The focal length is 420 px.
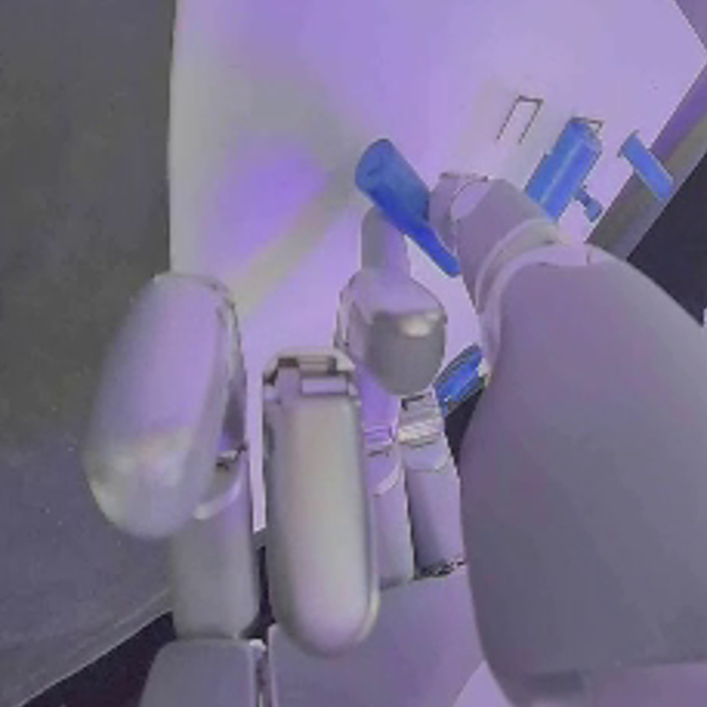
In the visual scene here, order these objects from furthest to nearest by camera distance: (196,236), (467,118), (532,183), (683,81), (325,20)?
(683,81), (532,183), (467,118), (196,236), (325,20)

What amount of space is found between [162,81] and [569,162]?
6.32 inches

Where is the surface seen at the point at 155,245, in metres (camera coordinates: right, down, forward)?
(-0.060, -0.024, 0.119)

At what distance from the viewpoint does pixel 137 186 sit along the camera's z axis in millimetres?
103

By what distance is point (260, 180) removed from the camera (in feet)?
0.390

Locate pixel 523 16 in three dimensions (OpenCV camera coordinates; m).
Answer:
(0.054, -0.096, 0.119)

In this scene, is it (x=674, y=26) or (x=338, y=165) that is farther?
(x=674, y=26)

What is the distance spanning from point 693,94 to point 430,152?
0.319m

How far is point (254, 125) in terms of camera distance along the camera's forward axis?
104mm

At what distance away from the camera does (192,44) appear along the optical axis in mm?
82

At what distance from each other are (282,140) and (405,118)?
44 mm

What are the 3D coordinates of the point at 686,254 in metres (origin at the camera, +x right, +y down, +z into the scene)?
(0.596, -0.144, 0.576)

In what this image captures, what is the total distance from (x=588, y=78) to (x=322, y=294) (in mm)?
154

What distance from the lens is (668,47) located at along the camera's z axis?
17.9 centimetres

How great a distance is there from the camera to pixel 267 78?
9.7 cm

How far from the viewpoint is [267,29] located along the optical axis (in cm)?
8.7

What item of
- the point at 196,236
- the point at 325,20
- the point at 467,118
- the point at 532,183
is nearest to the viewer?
the point at 325,20

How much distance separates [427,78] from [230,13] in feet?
0.222

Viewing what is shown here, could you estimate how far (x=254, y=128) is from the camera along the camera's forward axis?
105 mm

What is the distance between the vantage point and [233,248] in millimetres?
132

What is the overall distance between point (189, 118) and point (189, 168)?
0.012 m

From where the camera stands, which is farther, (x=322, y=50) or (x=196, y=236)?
(x=196, y=236)
